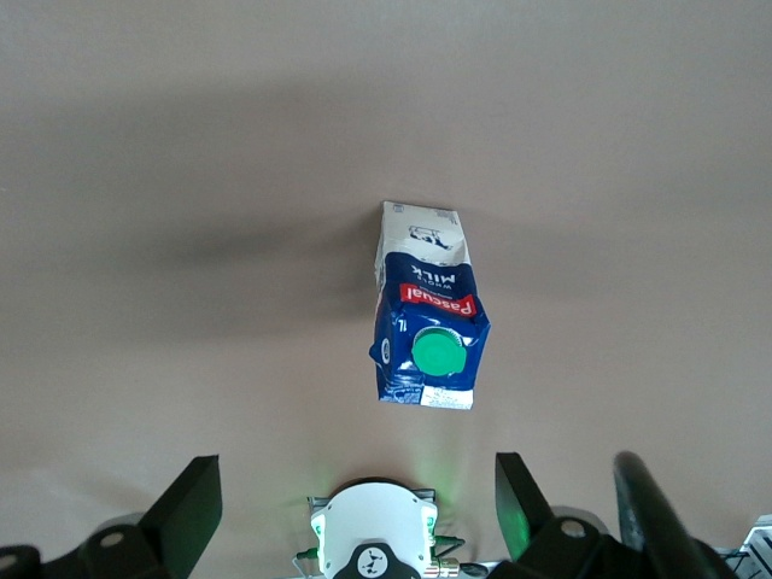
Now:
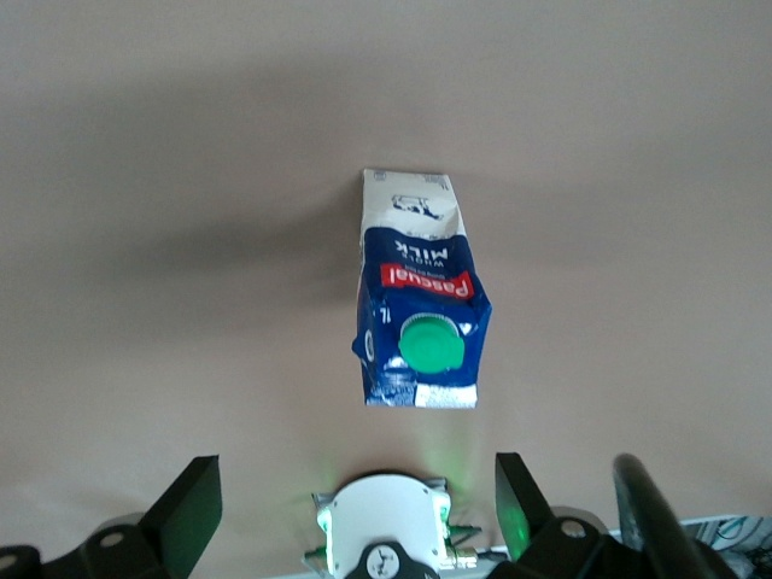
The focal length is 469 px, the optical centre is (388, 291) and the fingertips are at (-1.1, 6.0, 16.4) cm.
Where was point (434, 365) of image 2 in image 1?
[440, 369]
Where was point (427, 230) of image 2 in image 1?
[438, 258]
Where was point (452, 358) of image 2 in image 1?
[455, 364]
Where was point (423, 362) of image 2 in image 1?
[431, 366]
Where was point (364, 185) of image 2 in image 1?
[384, 215]
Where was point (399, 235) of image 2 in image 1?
[415, 260]
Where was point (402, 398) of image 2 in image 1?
[410, 397]
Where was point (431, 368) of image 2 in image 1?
[437, 372]
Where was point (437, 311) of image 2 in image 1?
[445, 325]
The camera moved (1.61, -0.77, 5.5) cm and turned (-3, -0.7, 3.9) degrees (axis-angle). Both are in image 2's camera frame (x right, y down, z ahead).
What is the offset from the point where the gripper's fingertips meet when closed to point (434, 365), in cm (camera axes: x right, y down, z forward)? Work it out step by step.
In image 1: (440, 369)
Lens distortion: small
With the camera's turn undone = (440, 369) rotated by (3, 0.7, -3.9) degrees = (450, 340)
Shift in y = 340 − 365 = -25 px
Pixels from centre = 340 − 291 = 49 px
Depth = (focal length × move down − pixels from centre × move ahead) ÷ shift = (469 × (-0.77) − 49 × 5.5) ÷ (-25) = (-361.13 − 269.5) ÷ (-25) = -630.63 ÷ (-25) = 25.2 cm
Right of the camera = (x − centre x) × depth ÷ focal length = (434 − 388) × 25.2 ÷ 469 = 2.5 cm
Down from the camera = (y − centre y) × depth ÷ focal length = (365 − 291) × 25.2 ÷ 469 = 4.0 cm
Offset = (right, down, depth) − fingertips = (2.5, 4.0, 25.2) − (-1.1, 6.0, 16.4) = (3.6, -2.0, 8.8) cm
Would closing now pinch that exact spot? no
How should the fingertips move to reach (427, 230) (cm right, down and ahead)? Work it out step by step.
In image 1: (438, 258)
Lens distortion: small
With the camera's turn undone = (438, 258) rotated by (3, 0.7, -3.9) degrees = (441, 230)
Shift in x = 441 − 427 = 14 px
Pixels from centre = 441 − 388 = 53 px
Depth = (focal length × move right − pixels from centre × move ahead) ÷ shift = (469 × 1.61 − 53 × 5.5) ÷ 14 = (755.09 − 291.5) ÷ 14 = 463.59 ÷ 14 = 33.1 cm
Right of the camera = (x − centre x) × depth ÷ focal length = (427 − 388) × 33.1 ÷ 469 = 2.8 cm
Down from the camera = (y − centre y) × depth ÷ focal length = (230 − 291) × 33.1 ÷ 469 = -4.3 cm
Offset = (right, down, depth) − fingertips = (2.8, -4.3, 33.1) − (-1.1, 6.0, 16.4) = (3.9, -10.3, 16.7) cm
Would closing now pinch that exact spot? no
